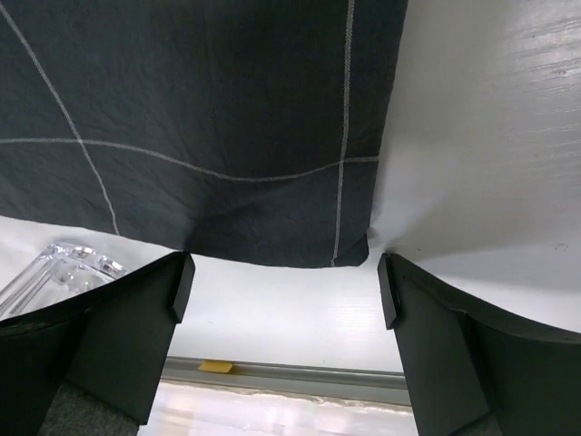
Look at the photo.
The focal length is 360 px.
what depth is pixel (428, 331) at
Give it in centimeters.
The camera is 10.0 cm from pixel (428, 331).
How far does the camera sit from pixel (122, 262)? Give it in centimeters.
Roughly 20.1 cm from the viewpoint.
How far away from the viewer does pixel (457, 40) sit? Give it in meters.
About 0.085 m from the camera.
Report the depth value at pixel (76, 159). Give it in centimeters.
I'd say 12.9 cm.
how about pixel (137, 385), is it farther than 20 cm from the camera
no
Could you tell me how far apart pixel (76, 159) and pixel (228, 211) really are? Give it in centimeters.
My estimate is 5.8 cm.
